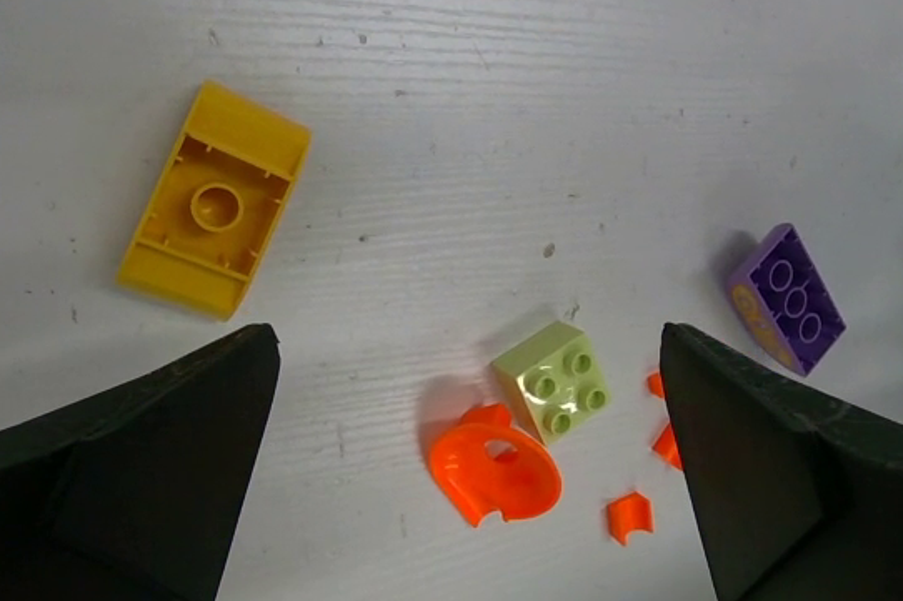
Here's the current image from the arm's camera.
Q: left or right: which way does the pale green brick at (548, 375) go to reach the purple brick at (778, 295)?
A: right
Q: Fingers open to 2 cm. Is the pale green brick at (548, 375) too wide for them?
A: Yes.
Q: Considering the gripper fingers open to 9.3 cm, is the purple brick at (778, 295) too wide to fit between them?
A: No.
